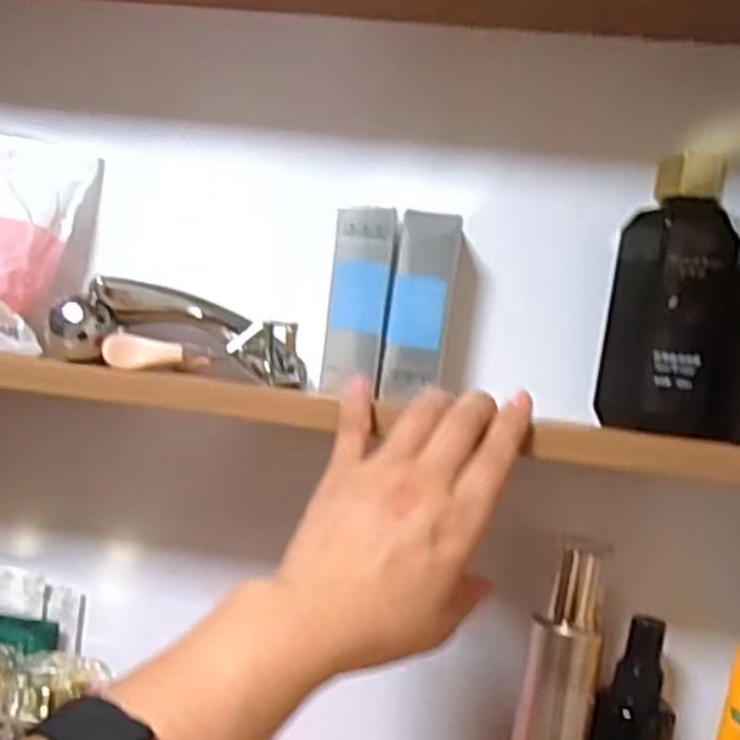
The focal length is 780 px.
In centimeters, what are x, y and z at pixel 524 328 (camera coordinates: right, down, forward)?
(9.2, -2.3, 49.2)

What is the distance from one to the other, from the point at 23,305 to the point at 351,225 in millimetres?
200

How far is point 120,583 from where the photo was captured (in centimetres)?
50.1

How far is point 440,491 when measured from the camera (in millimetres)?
347

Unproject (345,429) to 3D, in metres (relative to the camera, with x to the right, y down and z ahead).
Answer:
(-0.013, 0.030, 0.377)

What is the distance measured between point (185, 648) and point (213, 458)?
238mm

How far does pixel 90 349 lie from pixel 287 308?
13.2 cm

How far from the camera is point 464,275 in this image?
1.574 ft

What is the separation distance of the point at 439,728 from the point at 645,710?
12.6 centimetres

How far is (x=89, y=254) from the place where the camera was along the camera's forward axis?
0.49 meters

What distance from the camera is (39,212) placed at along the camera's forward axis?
47.2cm

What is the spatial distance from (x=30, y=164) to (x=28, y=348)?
0.409 ft

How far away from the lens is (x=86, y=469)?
49.8 centimetres

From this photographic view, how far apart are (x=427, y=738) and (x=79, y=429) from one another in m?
0.30

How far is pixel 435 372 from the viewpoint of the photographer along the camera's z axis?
1.514ft

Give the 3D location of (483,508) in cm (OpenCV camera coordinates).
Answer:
(4.9, 6.2, 34.6)

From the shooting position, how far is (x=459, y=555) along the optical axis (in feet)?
1.09

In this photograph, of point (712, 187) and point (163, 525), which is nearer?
point (712, 187)

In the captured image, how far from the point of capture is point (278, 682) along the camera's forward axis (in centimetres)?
26.6
